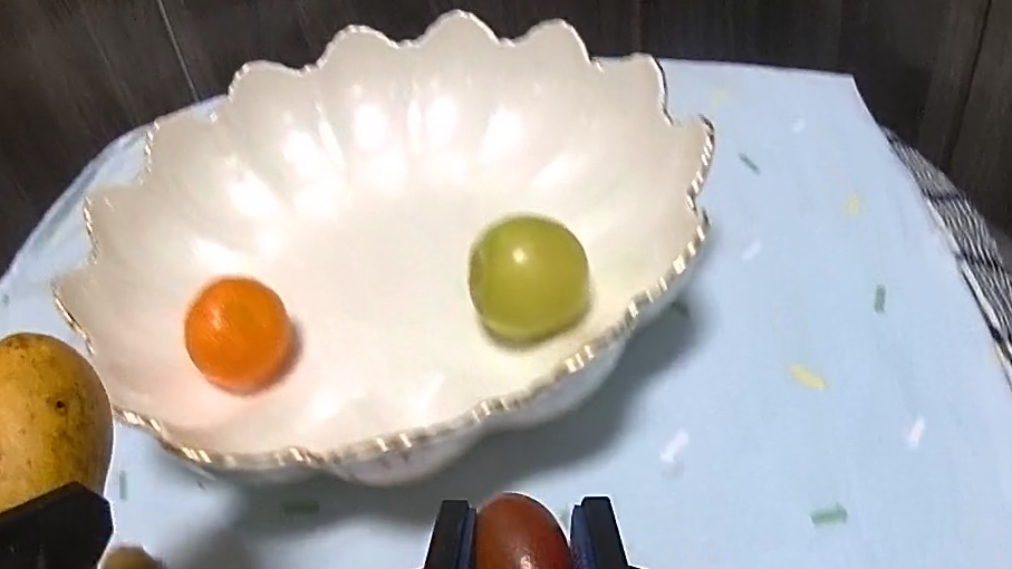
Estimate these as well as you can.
Prompt: Tap the mango on its side nearest the green fruit at x=527, y=277. Does it scoot right or left as the camera sees it?
Response: left

Prompt: Suppose one were moved onto the camera's line of sight to the other, both keeping their distances. Which of the mango or the green fruit at x=527, y=277 would do the blocking?
Response: the mango

Prompt: If the arm drove the camera straight at either of the green fruit at x=527, y=277 or the mango at the same speed, which would leave more time to stop before impact?
Response: the green fruit

Prompt: If I tell someone standing where the camera is to look left of the mango to find the green fruit at x=527, y=277, is that correct advice?
Response: no

